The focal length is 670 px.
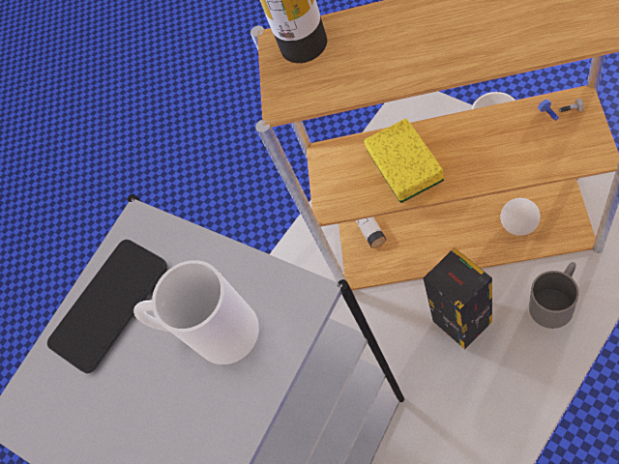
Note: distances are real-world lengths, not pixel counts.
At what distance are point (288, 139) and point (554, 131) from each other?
1.383 meters

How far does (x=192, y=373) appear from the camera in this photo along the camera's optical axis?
68.6 centimetres

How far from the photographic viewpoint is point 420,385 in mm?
1135

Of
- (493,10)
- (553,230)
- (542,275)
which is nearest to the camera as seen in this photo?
(493,10)

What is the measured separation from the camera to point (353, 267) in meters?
1.256

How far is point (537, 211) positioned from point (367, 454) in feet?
1.655

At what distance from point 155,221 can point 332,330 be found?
0.258 metres

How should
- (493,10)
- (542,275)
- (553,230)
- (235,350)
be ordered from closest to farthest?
(235,350) → (493,10) → (542,275) → (553,230)

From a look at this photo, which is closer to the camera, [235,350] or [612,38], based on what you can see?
[235,350]

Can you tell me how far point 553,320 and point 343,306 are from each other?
0.362 meters

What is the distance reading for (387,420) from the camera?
3.648ft

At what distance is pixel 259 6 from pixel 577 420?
1859 mm

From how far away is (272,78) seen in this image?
0.819m

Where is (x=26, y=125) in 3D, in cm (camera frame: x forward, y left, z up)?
(262.8, 110.7, 41.8)

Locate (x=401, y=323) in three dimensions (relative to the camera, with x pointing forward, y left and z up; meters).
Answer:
(1.192, -0.164, -0.162)

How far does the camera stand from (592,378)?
1.720 m

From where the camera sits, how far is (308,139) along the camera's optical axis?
3.501 feet

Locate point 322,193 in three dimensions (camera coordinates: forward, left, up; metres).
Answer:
(1.036, -0.020, 0.059)

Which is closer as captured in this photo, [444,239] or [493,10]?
[493,10]

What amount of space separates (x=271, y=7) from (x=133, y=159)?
1.777 m

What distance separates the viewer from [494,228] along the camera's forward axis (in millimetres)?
1224

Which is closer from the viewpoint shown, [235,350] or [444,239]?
[235,350]

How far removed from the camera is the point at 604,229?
108.6 cm
